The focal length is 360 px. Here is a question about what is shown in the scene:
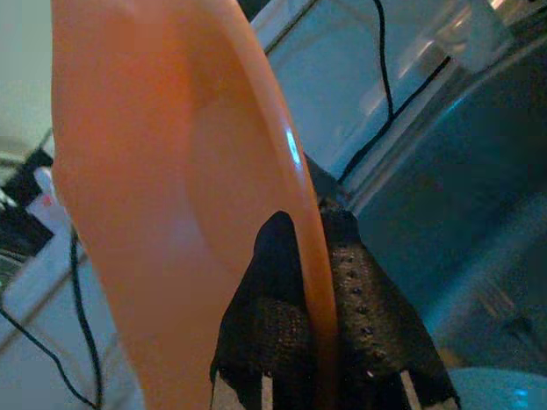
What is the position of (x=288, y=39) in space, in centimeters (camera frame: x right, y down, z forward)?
(1.9, -21.5, 46.0)

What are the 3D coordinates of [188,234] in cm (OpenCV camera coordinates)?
(-4.1, 1.5, 17.2)

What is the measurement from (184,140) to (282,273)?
10.5 centimetres

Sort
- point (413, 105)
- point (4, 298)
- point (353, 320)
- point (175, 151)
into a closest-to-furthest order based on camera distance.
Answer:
1. point (353, 320)
2. point (175, 151)
3. point (4, 298)
4. point (413, 105)

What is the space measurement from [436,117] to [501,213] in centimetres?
14.0

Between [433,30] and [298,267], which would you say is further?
[433,30]

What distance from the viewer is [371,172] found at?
1.468ft

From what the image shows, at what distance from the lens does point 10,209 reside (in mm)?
474

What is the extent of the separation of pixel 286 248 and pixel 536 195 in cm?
45.4

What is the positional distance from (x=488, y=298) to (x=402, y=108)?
269 mm

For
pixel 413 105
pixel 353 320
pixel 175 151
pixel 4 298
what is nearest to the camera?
pixel 353 320

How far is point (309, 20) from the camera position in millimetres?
461

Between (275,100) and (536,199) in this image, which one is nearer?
(275,100)

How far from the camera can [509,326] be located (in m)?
0.358

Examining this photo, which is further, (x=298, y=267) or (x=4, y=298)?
(x=4, y=298)

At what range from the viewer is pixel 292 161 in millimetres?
62

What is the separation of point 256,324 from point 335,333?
0.014 m

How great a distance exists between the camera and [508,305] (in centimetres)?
37.3

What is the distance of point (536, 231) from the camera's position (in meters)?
0.400

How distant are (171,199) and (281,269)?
11.8cm

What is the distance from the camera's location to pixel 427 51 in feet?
1.658

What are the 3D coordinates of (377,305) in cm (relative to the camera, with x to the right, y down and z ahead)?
(1.8, 1.7, 6.0)

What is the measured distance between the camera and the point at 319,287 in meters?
0.062
